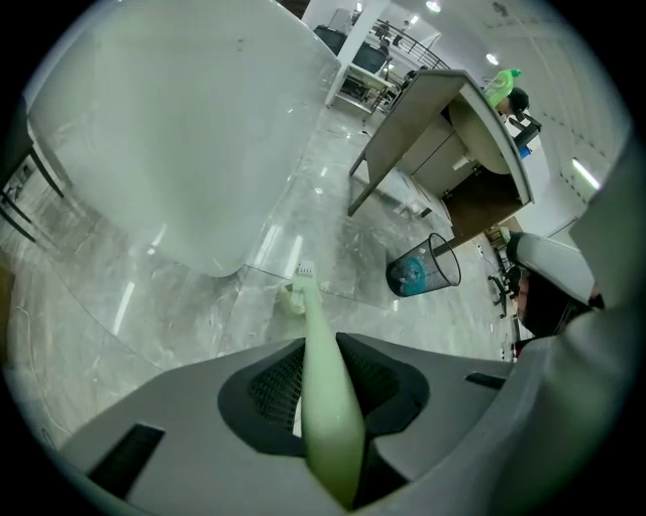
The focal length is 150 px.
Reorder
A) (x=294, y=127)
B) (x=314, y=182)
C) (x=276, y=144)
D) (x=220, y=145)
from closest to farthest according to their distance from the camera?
(x=220, y=145) → (x=276, y=144) → (x=294, y=127) → (x=314, y=182)

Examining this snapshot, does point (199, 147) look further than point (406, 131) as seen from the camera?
No

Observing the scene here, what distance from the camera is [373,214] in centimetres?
86.9

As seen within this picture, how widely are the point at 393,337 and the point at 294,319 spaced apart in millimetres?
434

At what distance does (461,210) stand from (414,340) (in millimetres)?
924

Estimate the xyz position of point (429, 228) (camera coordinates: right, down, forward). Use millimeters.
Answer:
(907, -266, 1140)

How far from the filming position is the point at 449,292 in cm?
90.5

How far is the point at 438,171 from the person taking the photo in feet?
2.66

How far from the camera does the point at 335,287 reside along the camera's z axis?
1.884 feet

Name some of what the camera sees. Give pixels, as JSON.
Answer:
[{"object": "handle", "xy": [325, 403]}, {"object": "washstand", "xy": [444, 131]}]

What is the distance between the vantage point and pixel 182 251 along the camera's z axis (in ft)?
0.97

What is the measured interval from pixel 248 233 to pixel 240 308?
231 millimetres

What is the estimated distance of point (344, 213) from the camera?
766 mm

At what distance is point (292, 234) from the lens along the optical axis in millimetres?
595

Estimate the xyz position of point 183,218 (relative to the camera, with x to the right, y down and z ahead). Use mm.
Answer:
(-220, -65, 185)

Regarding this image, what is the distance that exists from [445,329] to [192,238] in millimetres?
1225

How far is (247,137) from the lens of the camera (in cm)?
17.5

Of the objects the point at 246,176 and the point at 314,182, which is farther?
the point at 314,182
